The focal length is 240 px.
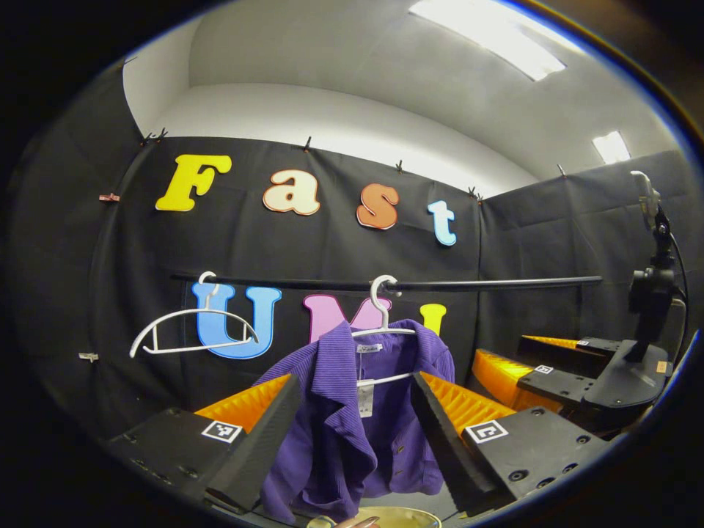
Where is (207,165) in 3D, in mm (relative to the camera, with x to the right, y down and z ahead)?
(-627, -488, 795)

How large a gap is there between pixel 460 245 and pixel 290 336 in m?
0.928

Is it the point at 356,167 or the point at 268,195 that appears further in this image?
the point at 356,167

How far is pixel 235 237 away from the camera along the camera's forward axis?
2.535ft

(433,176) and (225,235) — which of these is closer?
(225,235)

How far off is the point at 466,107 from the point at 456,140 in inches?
17.27

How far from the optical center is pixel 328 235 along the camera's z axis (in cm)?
89.4

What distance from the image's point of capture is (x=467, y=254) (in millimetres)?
1097

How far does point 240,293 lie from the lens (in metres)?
0.741

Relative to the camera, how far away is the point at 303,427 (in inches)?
9.70

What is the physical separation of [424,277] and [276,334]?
650mm

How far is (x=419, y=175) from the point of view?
117.5cm

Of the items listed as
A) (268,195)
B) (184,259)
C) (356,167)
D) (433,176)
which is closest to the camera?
(184,259)

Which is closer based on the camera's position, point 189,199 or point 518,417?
point 518,417

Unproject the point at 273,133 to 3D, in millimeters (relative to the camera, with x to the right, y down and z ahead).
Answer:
(-474, -892, 1157)

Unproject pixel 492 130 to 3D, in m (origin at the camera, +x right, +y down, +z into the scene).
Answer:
(1.455, -1.591, 1.745)

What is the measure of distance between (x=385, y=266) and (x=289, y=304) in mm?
411

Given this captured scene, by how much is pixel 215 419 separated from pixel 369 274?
0.845 meters

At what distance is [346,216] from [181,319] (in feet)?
2.409

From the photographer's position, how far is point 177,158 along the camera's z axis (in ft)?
2.466

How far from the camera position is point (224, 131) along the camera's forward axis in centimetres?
104.7

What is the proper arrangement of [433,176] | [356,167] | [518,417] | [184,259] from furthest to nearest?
[433,176] > [356,167] > [184,259] > [518,417]

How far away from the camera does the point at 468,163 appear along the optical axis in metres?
1.743
